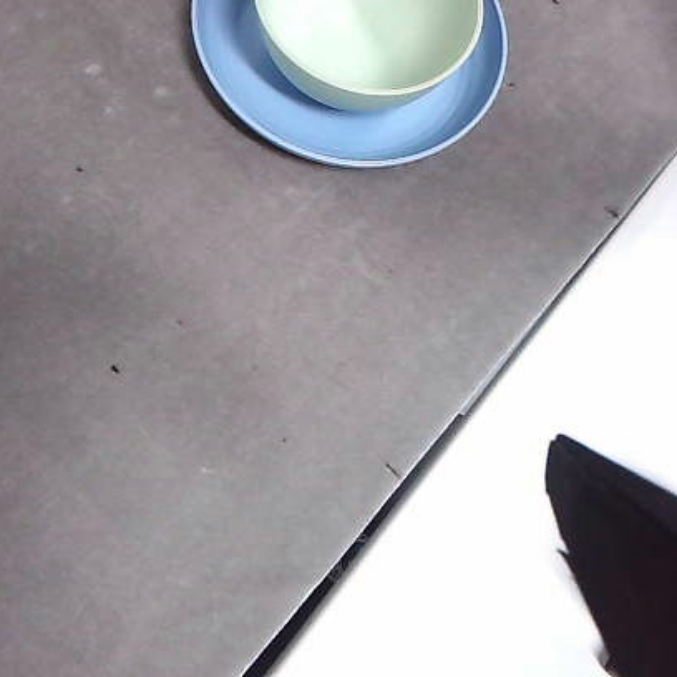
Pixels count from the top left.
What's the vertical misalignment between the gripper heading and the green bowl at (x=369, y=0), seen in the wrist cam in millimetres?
69 up

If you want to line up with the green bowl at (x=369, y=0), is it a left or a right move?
right

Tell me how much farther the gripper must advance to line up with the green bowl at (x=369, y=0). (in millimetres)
425

